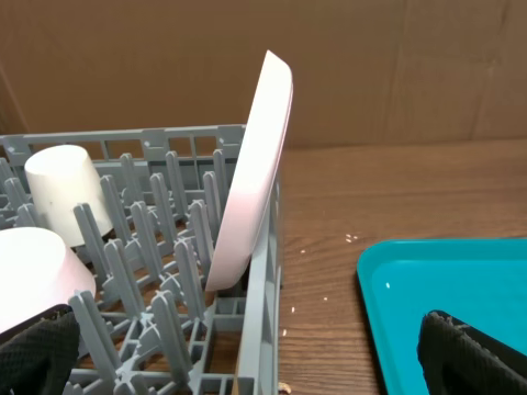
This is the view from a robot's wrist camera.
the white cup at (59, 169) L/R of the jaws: Left.
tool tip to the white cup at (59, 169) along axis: 24 cm.
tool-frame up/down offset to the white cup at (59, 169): 5 cm down.
